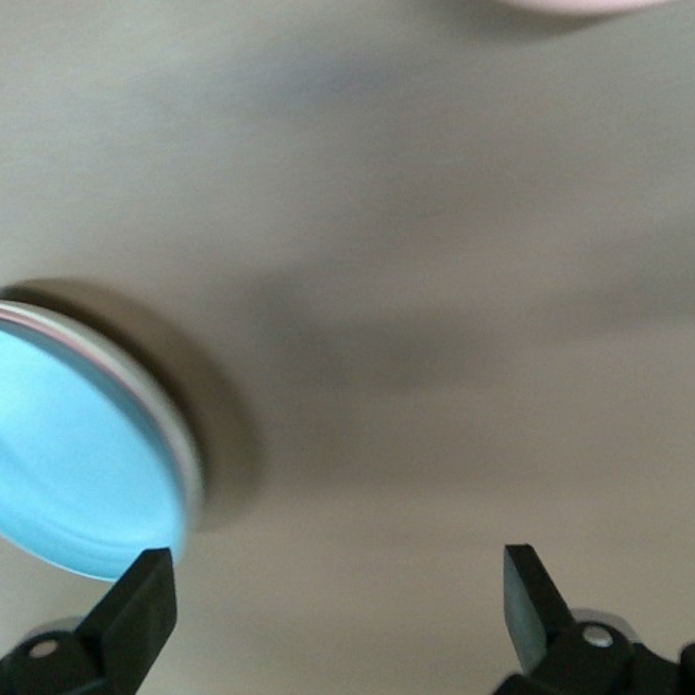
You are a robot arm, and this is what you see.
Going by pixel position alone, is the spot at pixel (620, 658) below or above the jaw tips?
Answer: The spot at pixel (620, 658) appears below the jaw tips in the picture.
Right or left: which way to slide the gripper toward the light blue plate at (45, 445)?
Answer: Left for the light blue plate at (45, 445).
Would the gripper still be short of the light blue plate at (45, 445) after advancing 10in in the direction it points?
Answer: No
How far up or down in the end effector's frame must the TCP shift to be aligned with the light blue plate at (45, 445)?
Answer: Go 0.8in down.
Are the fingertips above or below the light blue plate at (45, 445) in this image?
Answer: In the image, the fingertips are below the light blue plate at (45, 445).
